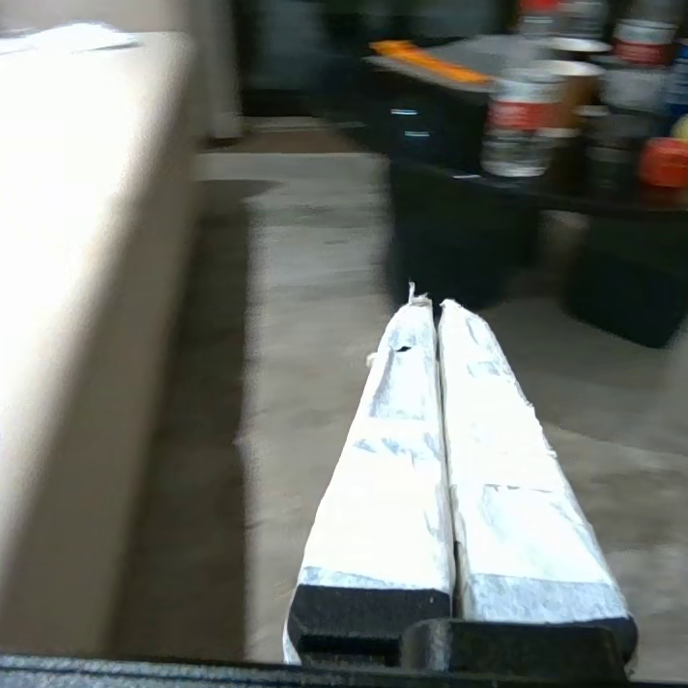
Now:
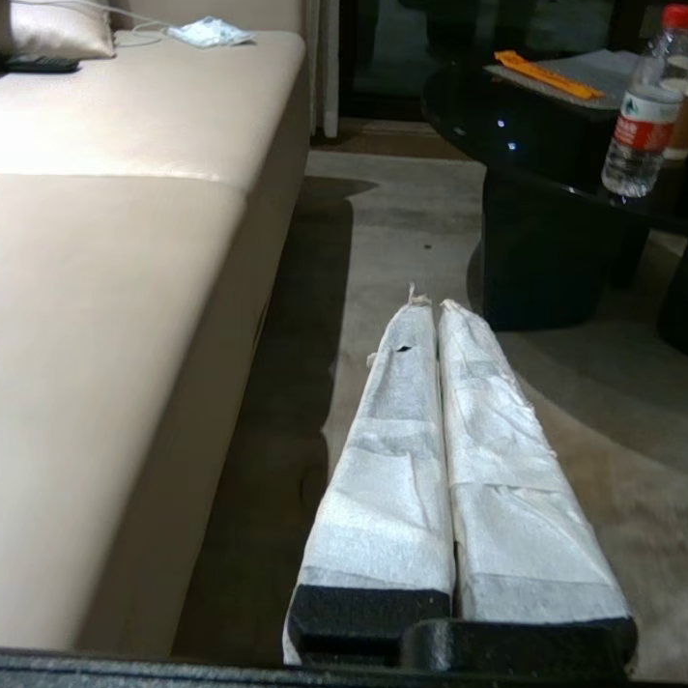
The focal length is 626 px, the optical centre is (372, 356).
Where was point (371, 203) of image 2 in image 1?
[271, 203]
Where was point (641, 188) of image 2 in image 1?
[530, 169]
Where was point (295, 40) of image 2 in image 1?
[183, 39]
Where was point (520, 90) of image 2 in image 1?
[405, 79]
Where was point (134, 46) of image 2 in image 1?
[0, 55]
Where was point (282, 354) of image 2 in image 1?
[195, 364]
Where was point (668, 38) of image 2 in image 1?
[547, 20]
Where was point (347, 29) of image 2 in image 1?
[234, 26]
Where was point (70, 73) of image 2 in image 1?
out of view
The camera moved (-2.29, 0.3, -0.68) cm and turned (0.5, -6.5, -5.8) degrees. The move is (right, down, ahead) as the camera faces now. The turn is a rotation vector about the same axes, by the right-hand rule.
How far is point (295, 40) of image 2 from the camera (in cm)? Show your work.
Match in image 1: (183, 39)
Lens distortion: small
Without the rotation = (183, 39) rotated by (-0.5, 6.5, 5.8) degrees = (290, 40)
Shift in x = 290 - 295 = -5 px, too small to triangulate
Estimated depth ≈ 133.9 cm
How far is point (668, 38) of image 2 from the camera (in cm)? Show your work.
Match in image 1: (547, 20)
Lens distortion: small
Without the rotation = (547, 20) rotated by (-0.5, 6.5, 5.8) degrees = (660, 37)
Shift in x = 660 - 668 = -8 px, too small to triangulate
Estimated depth ≈ 69.5 cm
